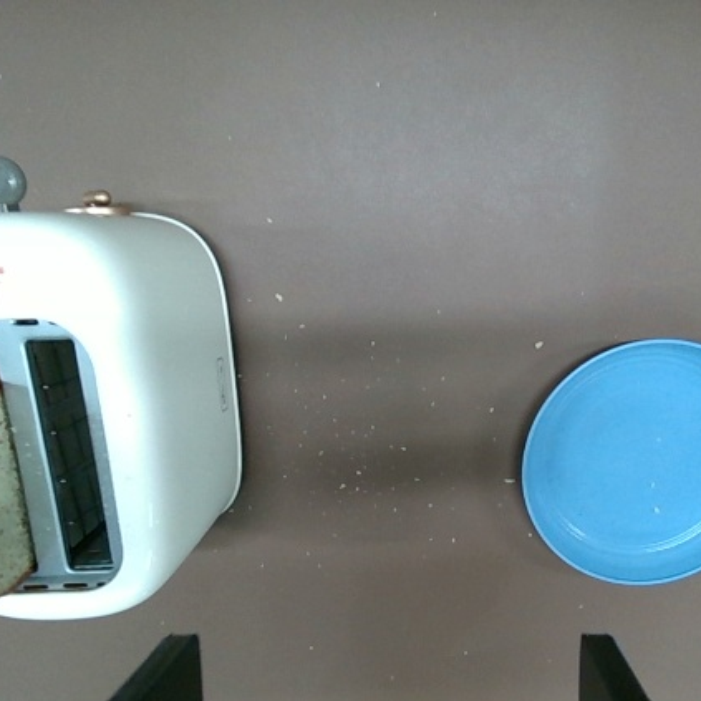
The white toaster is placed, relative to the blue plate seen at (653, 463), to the left in this shot.
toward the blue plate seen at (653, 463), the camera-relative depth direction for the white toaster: farther
